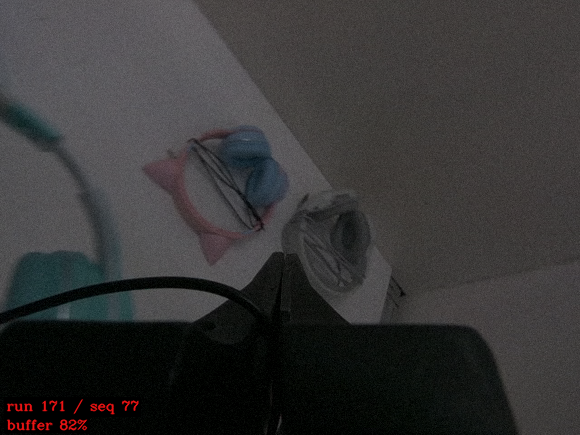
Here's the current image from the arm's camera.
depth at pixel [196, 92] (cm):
62
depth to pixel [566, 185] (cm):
64
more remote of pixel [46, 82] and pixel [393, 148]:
pixel [393, 148]
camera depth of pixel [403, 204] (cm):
80
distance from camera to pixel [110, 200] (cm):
45
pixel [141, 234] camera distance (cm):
46
